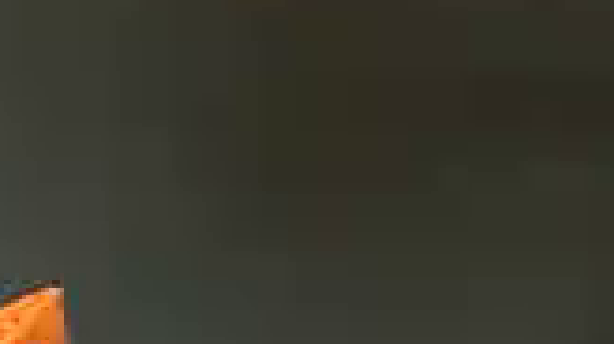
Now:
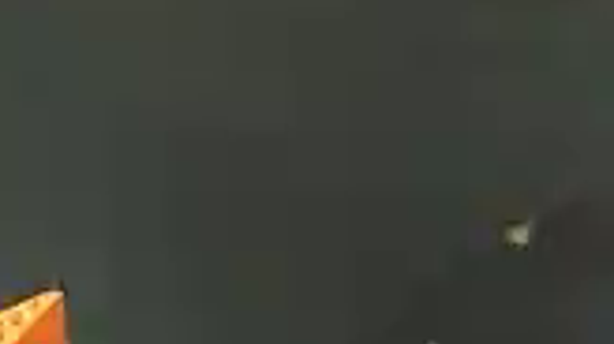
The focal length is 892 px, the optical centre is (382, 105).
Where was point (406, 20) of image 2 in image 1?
out of view
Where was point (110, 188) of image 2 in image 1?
out of view
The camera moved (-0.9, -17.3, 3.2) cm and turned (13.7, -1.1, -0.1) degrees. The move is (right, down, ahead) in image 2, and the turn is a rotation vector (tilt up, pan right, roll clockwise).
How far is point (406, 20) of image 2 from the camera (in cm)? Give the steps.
In image 1: out of view, so can't triangulate
Depth by eye ≈ 23.9 cm
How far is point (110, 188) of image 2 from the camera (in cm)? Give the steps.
In image 1: out of view, so can't triangulate
Depth by eye ≈ 25.9 cm
